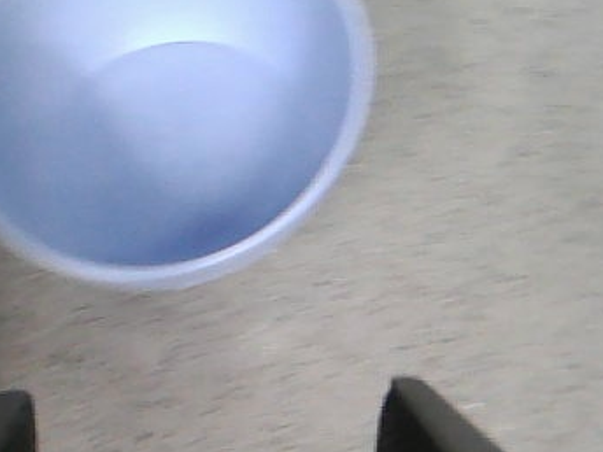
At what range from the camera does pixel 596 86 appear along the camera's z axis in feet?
1.233

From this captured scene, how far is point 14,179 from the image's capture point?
325 mm

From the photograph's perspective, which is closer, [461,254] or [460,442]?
[460,442]

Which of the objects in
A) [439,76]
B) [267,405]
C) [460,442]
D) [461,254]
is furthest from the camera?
[439,76]

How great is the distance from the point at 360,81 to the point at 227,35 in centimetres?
8.9

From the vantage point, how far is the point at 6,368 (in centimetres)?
33.3

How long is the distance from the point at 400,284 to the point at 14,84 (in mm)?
172

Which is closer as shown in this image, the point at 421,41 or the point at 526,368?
the point at 526,368

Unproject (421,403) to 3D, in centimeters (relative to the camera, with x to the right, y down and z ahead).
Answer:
(1.5, 2.2, 10.8)

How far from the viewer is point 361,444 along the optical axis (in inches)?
12.63

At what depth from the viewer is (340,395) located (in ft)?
1.076

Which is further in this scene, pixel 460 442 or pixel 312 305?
pixel 312 305

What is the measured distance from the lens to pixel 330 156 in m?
0.286

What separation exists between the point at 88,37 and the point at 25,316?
118 millimetres

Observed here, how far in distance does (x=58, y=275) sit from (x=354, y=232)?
0.405ft

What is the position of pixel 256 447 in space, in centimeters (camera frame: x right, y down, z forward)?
(-1.7, 8.2, 32.1)

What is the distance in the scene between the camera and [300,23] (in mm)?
323

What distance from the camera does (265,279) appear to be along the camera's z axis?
34.6cm

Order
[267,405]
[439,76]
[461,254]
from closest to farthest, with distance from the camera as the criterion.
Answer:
[267,405] → [461,254] → [439,76]

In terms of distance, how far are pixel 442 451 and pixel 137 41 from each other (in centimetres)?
29.9

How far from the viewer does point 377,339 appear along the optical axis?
33.6 centimetres

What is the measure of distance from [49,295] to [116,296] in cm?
2.8

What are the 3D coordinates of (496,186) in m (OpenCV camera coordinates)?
(0.079, -0.016, 0.359)
